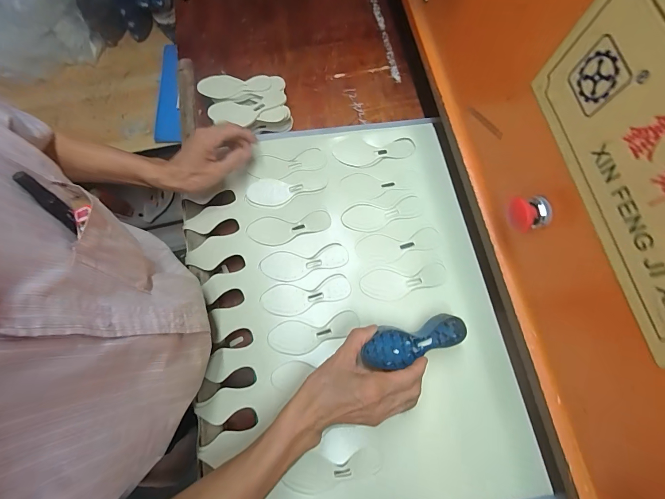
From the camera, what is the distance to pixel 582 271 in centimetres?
36.3

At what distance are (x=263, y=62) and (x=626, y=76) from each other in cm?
61.4

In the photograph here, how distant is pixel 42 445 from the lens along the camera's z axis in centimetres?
21.0

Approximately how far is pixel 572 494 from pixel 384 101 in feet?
2.122

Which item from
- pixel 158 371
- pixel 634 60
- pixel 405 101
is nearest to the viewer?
pixel 634 60

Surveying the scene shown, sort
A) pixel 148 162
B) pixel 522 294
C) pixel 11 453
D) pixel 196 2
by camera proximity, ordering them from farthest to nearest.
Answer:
pixel 196 2, pixel 148 162, pixel 522 294, pixel 11 453

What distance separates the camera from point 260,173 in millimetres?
540

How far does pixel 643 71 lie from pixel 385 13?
0.610 metres

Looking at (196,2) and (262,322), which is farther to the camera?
(196,2)

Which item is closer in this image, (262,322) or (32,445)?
(32,445)

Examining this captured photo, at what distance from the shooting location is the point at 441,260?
49.0cm

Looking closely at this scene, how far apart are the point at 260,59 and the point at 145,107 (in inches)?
17.41

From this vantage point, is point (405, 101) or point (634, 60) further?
point (405, 101)

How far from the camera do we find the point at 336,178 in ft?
1.770

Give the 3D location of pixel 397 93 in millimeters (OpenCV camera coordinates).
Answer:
(130, -309, 637)

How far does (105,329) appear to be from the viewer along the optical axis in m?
0.251

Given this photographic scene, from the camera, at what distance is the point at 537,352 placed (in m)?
0.382

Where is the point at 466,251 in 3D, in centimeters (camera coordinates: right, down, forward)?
(20.7, 0.4, 49.5)

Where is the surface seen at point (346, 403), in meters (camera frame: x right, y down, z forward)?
(0.014, 0.162, 0.339)

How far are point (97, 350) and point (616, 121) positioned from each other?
425mm

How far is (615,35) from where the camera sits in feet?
0.751

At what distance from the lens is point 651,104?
213mm

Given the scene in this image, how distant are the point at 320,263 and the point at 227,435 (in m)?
0.270
